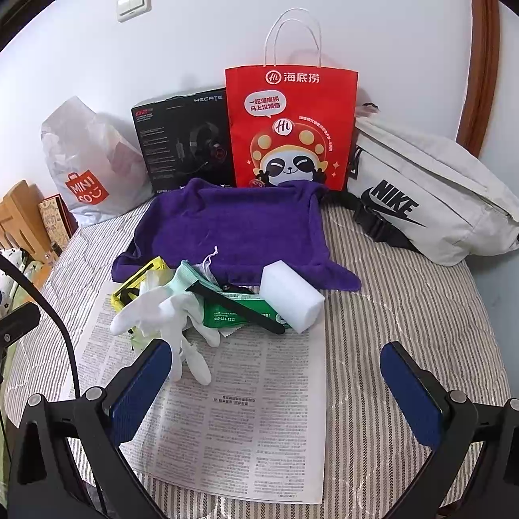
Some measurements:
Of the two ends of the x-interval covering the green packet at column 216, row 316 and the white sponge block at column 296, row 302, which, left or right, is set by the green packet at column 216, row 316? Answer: left
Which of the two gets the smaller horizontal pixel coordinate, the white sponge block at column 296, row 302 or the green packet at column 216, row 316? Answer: the green packet
